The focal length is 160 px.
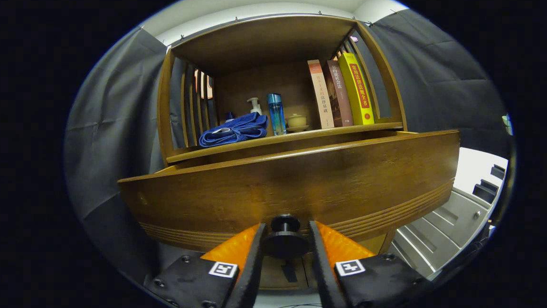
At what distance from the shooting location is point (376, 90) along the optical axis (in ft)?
1.31

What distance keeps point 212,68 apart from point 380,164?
778mm

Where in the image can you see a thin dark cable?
(293, 306)

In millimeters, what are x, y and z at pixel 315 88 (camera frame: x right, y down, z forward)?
(139, -266, 485)

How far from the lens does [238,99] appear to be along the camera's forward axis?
70.8 cm

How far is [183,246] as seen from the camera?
0.17 m

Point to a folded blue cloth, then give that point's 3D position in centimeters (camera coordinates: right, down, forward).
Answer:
(234, 130), at (-11.2, -7.6, 43.1)

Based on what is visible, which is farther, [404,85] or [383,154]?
[404,85]

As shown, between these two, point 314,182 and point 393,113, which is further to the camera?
point 393,113

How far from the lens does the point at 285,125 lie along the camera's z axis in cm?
66.7

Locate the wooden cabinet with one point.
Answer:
(281,142)

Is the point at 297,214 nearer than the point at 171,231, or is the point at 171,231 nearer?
the point at 297,214

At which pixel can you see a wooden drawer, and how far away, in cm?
(291, 185), 14.3 cm

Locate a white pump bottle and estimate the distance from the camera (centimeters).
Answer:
[254,105], 67.1 centimeters

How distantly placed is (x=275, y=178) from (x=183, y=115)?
465 mm

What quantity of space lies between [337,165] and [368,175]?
39 mm

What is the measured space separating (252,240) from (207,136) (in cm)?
42.5

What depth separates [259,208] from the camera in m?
0.15

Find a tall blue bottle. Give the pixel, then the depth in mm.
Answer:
[276,113], 642 mm

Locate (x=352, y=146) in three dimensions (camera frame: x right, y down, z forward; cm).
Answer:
(7.5, -0.9, 13.4)

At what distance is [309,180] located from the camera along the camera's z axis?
0.464ft

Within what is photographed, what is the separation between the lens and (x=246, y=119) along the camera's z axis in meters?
0.49

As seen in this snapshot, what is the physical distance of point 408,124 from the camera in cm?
92.8
